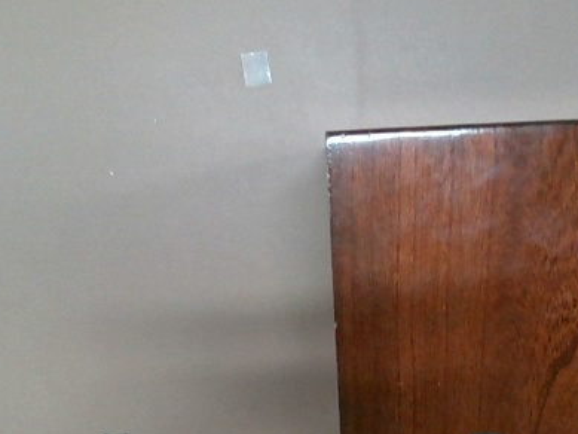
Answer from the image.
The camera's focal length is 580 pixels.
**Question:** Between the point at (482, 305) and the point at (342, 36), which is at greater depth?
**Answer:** It would be the point at (342, 36).

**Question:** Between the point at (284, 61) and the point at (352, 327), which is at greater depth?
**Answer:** It would be the point at (284, 61).

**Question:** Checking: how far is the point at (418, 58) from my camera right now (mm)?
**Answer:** Close to 530 mm.

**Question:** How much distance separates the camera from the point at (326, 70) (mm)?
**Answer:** Depth: 535 mm.

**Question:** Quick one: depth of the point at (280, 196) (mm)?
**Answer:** Roughly 545 mm.

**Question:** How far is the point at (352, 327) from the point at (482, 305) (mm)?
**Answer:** Close to 77 mm.

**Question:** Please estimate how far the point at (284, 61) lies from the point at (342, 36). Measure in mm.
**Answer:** Approximately 57 mm.

